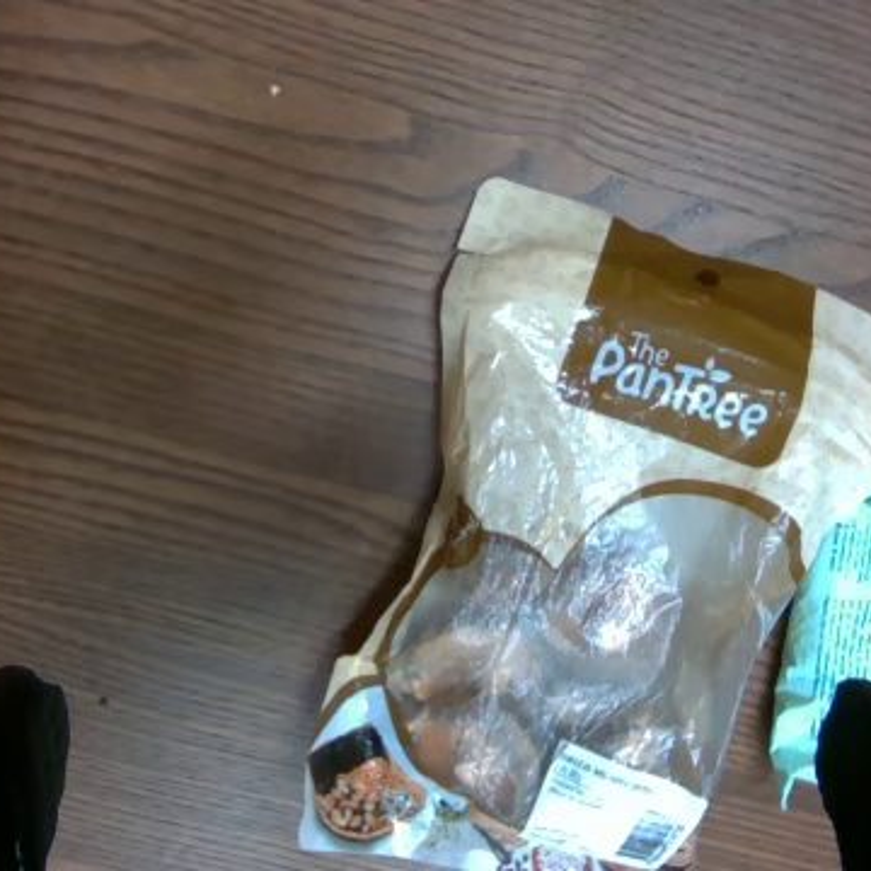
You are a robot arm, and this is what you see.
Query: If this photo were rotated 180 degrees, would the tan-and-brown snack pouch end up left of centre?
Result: yes
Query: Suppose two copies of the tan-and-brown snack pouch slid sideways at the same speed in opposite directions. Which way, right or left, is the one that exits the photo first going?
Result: right
